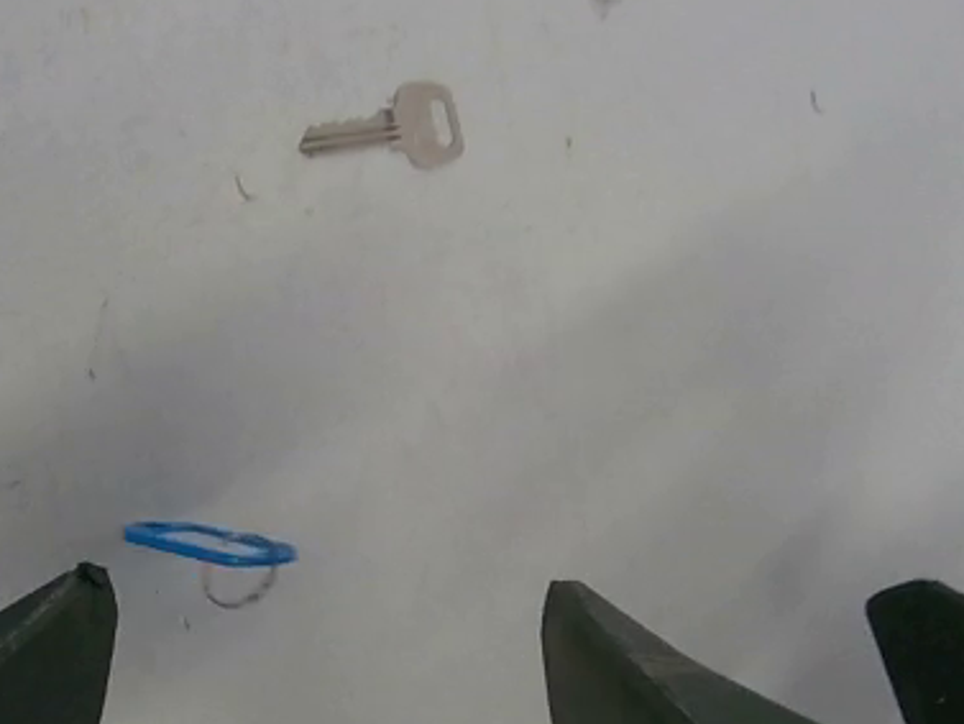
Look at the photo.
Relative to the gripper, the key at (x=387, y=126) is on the right.
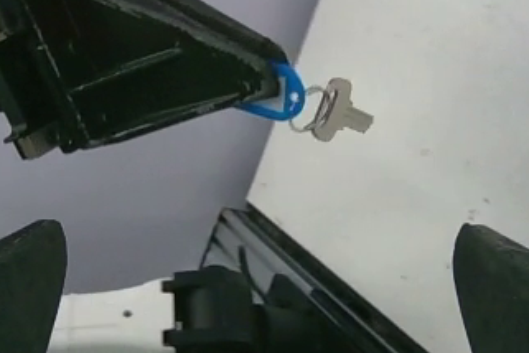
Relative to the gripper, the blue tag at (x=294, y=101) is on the right.
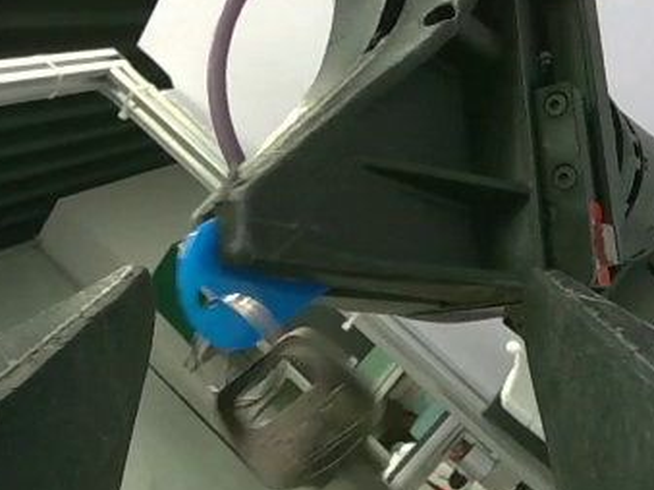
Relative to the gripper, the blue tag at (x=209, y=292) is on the left.
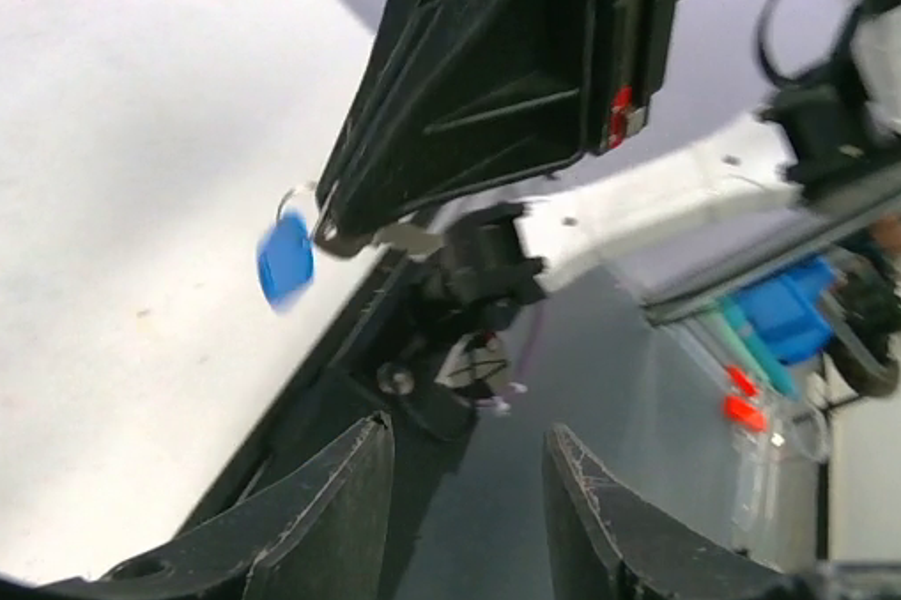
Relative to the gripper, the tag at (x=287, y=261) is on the left.
